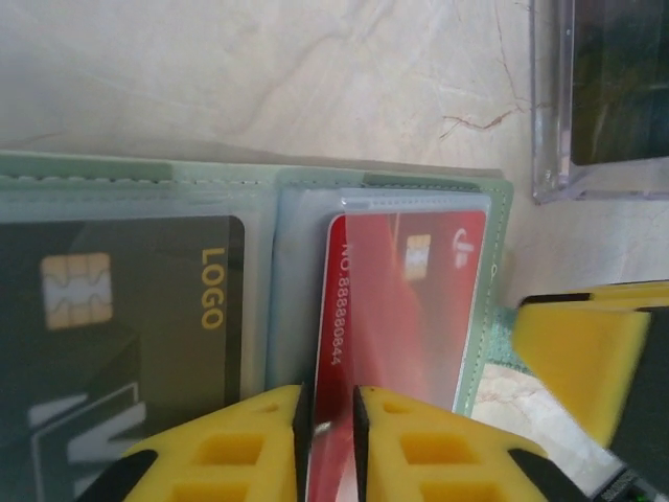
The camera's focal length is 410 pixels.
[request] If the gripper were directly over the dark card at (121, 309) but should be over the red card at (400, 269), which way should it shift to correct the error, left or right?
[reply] right
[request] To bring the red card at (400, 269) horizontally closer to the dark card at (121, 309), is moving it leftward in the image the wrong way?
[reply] no
